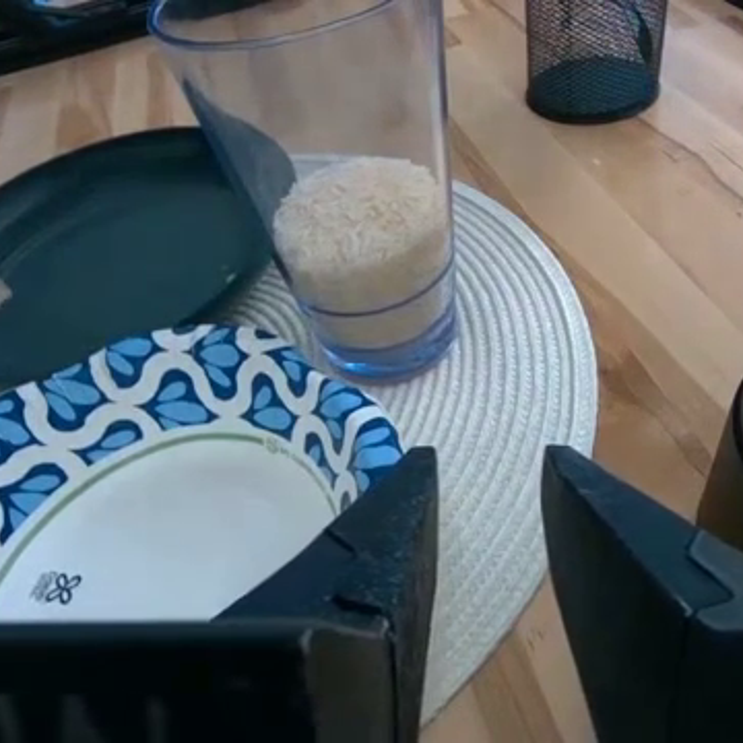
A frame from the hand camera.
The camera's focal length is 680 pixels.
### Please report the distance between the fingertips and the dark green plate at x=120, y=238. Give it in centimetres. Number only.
33.4

